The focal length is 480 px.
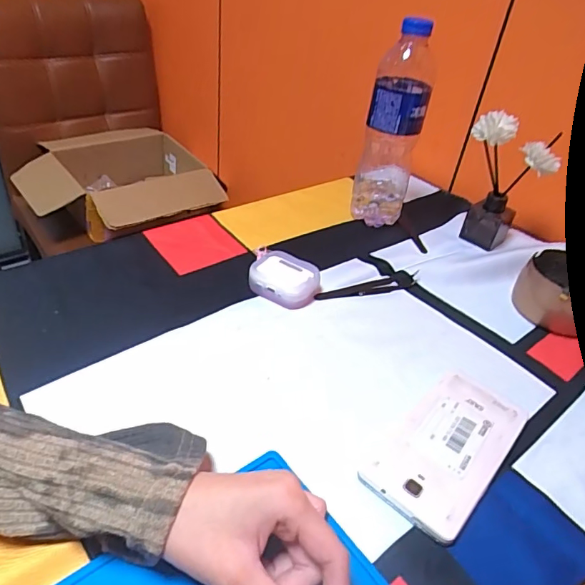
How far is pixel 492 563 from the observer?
0.969 ft

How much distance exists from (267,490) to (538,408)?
0.261m

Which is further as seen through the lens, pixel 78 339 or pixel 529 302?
pixel 529 302

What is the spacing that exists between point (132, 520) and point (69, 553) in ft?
0.200

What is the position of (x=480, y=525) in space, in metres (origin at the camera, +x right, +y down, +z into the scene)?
(0.122, 0.152, 0.314)

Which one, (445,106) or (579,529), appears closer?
(579,529)

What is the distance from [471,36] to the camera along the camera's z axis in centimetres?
58.0

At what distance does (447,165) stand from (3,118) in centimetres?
104.4

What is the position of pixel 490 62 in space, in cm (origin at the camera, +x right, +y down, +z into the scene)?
(25.7, -29.9, 62.9)

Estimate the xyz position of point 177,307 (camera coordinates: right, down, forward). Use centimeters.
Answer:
(-10.7, 1.4, 44.7)

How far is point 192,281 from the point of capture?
1.600 feet

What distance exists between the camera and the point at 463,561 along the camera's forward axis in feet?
0.965

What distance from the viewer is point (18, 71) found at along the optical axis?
42.70 inches

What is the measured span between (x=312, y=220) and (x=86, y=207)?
1.919ft

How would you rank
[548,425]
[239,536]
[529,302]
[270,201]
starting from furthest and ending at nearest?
1. [270,201]
2. [529,302]
3. [548,425]
4. [239,536]

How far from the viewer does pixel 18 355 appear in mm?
381

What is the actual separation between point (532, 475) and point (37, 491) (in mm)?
320

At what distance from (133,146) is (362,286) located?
3.056 feet

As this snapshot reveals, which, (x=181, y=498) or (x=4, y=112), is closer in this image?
(x=181, y=498)

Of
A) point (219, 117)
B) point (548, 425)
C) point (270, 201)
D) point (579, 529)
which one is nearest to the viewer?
point (579, 529)

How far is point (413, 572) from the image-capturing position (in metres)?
0.287

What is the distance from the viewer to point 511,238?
0.619 metres

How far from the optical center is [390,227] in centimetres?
61.8
